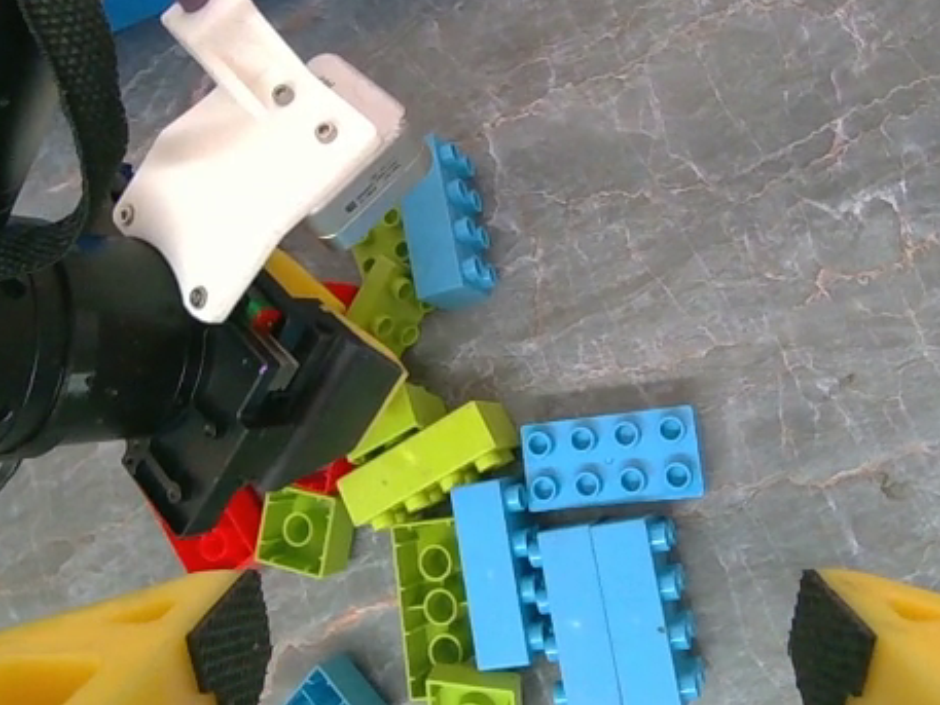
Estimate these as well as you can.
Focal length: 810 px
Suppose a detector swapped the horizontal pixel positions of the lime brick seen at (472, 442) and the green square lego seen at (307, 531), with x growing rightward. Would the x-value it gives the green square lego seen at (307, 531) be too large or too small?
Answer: Too large.
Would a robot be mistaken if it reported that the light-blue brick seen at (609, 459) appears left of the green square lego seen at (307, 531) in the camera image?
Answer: Yes.
